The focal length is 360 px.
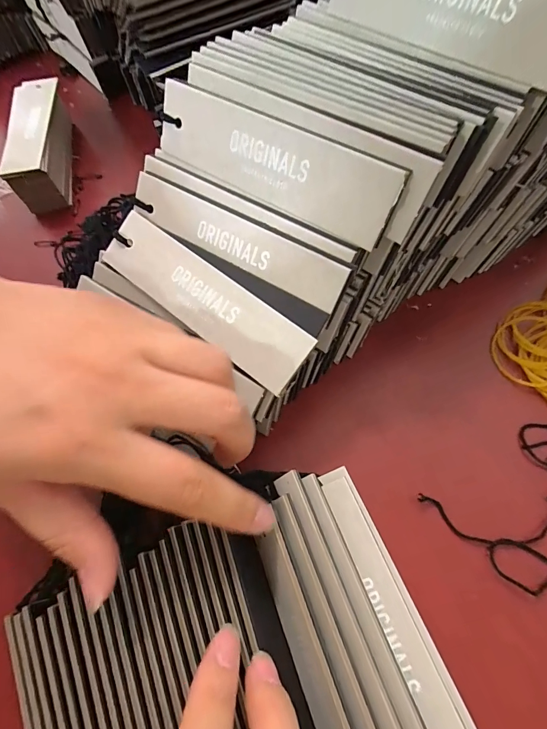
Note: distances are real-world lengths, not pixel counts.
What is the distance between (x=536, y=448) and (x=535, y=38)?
185mm

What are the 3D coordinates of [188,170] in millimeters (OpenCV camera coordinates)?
(-44, -100, 185)

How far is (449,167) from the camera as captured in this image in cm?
14.7

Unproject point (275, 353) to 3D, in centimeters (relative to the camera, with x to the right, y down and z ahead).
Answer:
(0.1, -0.5, 16.6)

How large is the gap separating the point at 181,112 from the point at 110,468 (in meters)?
0.169

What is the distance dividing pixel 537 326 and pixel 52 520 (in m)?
0.269

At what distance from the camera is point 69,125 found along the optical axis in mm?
357

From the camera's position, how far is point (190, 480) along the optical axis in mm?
122

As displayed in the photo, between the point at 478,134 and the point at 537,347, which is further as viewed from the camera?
the point at 537,347

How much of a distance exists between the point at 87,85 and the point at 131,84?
83 millimetres

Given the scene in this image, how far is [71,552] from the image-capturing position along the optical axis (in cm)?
12.5

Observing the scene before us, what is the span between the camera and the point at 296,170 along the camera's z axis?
0.510ft

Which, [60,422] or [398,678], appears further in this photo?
[398,678]

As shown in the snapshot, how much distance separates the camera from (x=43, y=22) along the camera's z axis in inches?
14.72

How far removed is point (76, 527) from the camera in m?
0.126

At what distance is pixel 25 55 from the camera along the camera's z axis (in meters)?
0.409

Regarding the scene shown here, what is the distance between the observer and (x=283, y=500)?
16.7cm

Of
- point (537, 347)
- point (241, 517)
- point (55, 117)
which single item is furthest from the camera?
point (55, 117)

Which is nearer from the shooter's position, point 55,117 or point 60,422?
point 60,422

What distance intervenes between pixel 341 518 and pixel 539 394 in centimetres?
13.5

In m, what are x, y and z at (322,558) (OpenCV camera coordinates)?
(0.022, 0.087, 0.160)

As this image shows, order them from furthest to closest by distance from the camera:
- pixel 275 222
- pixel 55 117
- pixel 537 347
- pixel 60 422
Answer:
1. pixel 55 117
2. pixel 537 347
3. pixel 275 222
4. pixel 60 422

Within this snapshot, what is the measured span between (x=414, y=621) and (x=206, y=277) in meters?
0.184
